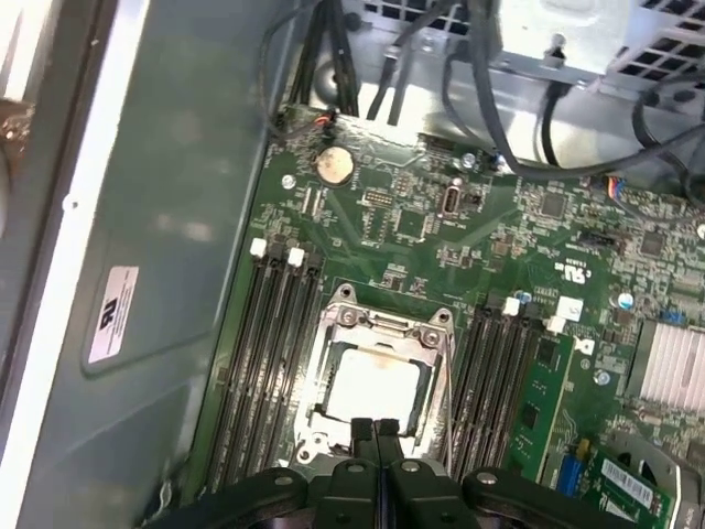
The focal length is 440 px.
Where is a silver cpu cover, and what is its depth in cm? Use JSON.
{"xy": [378, 363], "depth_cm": 23.5}
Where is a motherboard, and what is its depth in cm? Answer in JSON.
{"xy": [412, 276], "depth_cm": 24.3}
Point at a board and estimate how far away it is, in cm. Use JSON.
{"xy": [546, 245], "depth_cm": 24.1}
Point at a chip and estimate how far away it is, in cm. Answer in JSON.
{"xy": [554, 203], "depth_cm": 24.1}
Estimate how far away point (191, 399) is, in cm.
23.5
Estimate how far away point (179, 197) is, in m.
0.160
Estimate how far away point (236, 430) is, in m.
0.243
